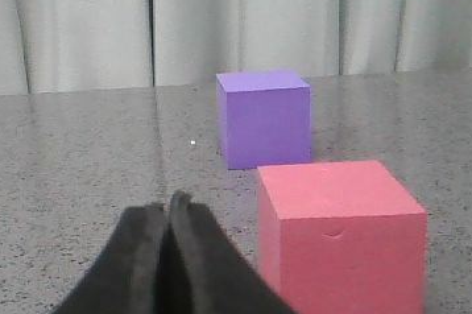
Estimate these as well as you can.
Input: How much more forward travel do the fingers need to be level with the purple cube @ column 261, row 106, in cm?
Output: 33.5 centimeters.
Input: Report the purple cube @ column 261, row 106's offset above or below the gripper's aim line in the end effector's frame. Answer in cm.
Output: Down: 9.5 centimeters.
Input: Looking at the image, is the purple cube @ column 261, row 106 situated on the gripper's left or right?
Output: Right.
